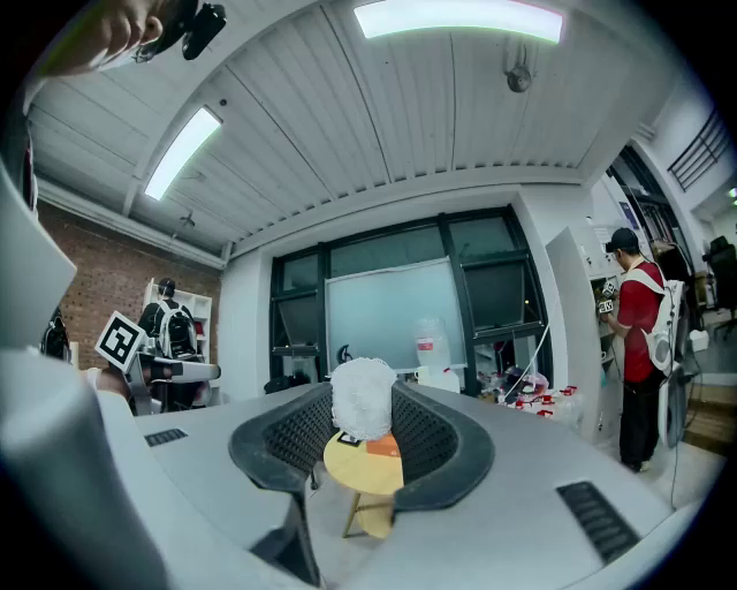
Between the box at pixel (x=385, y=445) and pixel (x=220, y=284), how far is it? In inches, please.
138.2 inches
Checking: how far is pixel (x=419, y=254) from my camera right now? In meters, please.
2.113 meters
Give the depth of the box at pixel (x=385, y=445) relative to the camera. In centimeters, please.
56.3 centimeters
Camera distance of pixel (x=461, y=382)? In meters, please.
1.669 meters
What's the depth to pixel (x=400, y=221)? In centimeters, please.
211.8 centimeters
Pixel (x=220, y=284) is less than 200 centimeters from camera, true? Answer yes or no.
No
